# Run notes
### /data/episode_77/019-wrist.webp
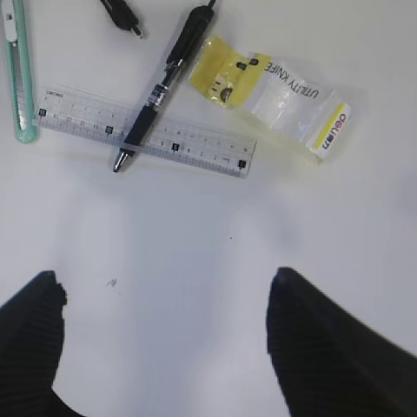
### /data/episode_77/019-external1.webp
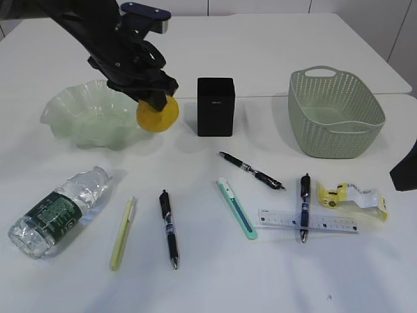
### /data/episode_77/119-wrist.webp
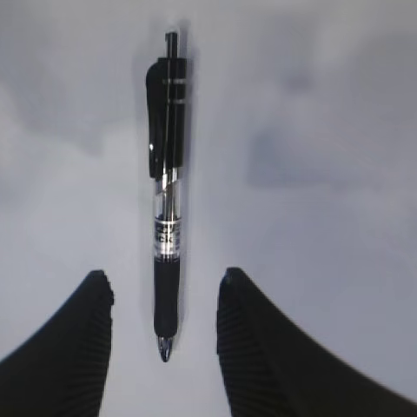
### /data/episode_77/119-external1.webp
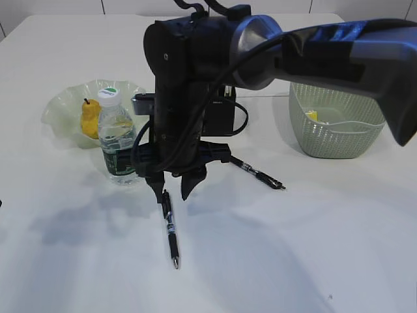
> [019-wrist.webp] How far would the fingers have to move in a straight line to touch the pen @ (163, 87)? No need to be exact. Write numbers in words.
twenty-two centimetres
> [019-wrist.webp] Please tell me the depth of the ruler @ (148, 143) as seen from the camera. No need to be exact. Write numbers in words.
thirty-two centimetres
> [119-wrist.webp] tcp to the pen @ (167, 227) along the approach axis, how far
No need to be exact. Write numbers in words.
six centimetres
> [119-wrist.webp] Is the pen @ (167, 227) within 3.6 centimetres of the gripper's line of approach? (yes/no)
yes
